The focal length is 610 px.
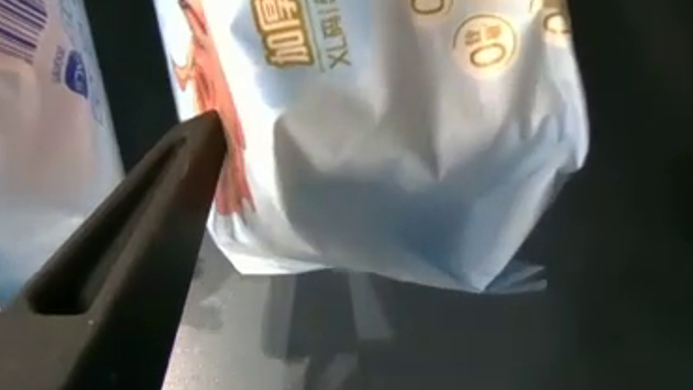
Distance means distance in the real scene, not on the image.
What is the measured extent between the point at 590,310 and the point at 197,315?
128mm

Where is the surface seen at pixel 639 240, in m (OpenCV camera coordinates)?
(0.104, 0.017, 0.208)

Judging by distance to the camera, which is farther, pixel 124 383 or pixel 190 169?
pixel 190 169

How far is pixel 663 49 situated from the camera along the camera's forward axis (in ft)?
0.71

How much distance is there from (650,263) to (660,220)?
1.6cm

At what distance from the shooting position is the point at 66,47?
5.07 inches

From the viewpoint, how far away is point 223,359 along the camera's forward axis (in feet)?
0.62

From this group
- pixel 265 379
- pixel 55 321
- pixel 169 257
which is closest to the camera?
pixel 55 321

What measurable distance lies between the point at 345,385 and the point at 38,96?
0.12 metres

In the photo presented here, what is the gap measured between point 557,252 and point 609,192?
0.097 ft

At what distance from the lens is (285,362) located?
0.19 m

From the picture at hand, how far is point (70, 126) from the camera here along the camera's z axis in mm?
126

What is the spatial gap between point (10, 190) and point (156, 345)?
0.123 feet

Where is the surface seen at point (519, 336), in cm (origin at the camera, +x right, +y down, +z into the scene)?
(5.8, 4.7, 19.9)

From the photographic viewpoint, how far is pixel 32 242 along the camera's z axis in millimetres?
125

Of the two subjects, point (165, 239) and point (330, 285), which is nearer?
point (165, 239)

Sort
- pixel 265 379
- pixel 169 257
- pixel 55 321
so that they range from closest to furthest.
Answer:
pixel 55 321 → pixel 169 257 → pixel 265 379

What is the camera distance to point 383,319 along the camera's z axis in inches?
7.67

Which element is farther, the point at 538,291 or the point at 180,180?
the point at 538,291

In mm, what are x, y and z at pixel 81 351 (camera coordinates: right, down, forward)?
(-31, 18, 77)

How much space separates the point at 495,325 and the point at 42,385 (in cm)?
15.1

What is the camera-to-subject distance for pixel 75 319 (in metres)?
0.08

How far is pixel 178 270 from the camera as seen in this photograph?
0.10 metres
